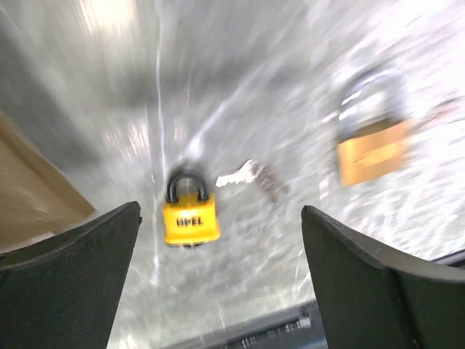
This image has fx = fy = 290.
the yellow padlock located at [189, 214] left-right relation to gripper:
left
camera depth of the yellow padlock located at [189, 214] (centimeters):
23.9
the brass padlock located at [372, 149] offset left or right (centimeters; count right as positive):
+13.4
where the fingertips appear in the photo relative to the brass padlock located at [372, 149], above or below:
below
